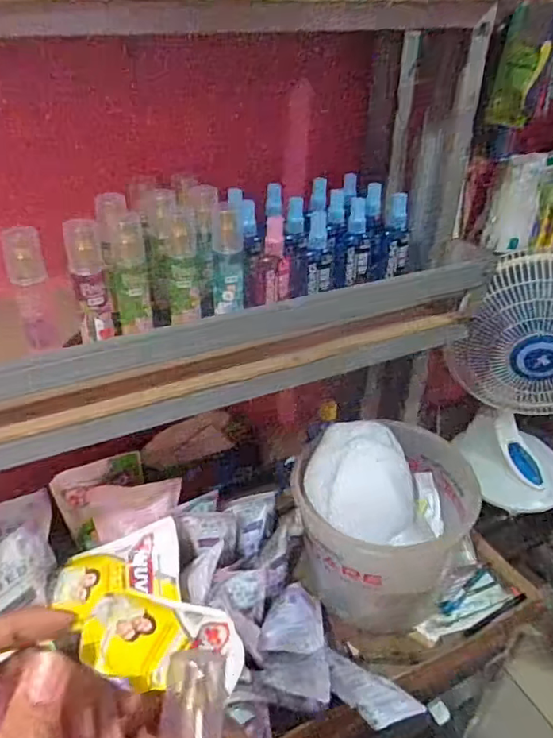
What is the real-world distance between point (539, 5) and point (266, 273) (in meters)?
0.553

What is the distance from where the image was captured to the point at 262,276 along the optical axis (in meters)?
0.674

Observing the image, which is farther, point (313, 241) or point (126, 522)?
point (126, 522)

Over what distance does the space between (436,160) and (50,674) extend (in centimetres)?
75.5

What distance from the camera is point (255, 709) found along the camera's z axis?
2.278ft

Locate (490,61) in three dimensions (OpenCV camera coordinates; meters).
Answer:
(0.322, -0.462, 0.823)

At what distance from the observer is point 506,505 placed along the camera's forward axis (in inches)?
50.17

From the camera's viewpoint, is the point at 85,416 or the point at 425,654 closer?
the point at 85,416

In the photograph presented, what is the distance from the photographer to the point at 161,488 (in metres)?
0.843

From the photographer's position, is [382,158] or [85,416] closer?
[85,416]

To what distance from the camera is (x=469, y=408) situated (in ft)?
3.781

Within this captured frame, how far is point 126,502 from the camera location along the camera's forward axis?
0.837 metres

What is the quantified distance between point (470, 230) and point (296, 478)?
588 mm

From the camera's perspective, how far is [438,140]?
76.1 centimetres

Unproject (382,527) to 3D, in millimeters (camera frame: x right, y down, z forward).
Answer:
(147, 218, 773)

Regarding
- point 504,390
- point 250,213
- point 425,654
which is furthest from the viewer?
point 504,390

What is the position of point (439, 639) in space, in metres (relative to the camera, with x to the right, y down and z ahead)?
(0.228, 0.378, 0.788)

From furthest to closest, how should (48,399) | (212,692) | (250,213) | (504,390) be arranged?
(504,390) > (250,213) > (48,399) > (212,692)

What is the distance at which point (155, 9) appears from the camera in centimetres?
49.7

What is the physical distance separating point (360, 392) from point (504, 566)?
0.386 metres

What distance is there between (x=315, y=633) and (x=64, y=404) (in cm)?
45.9

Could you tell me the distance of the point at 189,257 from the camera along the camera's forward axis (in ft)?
2.019

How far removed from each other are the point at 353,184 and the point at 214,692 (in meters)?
0.680
